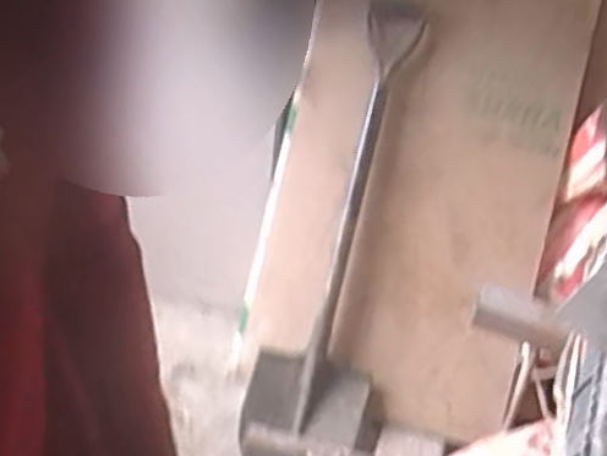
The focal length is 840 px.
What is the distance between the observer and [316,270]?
1.57m

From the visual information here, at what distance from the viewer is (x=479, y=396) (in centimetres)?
147.5

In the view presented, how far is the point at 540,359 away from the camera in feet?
4.60

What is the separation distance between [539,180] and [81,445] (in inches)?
46.23

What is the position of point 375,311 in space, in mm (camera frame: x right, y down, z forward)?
(135, 158, 1563)

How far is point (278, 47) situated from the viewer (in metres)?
1.66

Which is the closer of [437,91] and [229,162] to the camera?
[437,91]

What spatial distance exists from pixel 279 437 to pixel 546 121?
2.323 feet

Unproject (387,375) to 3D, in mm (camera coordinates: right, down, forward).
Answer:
(160, 282, 1576)

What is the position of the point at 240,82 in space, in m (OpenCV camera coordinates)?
(-0.127, -0.292, 1.725)

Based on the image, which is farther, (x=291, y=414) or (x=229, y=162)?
(x=229, y=162)

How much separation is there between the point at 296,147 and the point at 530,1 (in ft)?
1.59

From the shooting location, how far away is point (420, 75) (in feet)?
5.00

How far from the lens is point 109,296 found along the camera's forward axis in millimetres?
497

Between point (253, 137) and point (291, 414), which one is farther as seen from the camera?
point (253, 137)

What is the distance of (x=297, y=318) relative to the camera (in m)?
1.57

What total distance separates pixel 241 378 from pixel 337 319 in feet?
0.76

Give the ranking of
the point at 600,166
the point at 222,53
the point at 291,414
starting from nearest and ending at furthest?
the point at 600,166 < the point at 291,414 < the point at 222,53

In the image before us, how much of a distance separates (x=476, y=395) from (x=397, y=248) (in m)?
0.30

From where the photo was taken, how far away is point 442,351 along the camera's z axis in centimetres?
152.2

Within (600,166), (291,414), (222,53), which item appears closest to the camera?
(600,166)

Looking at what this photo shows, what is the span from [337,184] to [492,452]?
576 millimetres

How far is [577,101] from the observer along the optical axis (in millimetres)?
1421
